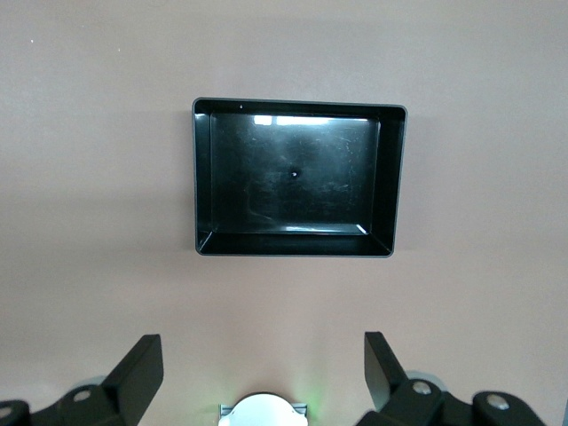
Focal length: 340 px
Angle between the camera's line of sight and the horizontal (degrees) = 77
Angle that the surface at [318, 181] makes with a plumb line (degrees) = 89
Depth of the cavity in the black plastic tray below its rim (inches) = 3.7
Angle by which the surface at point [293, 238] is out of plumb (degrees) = 6
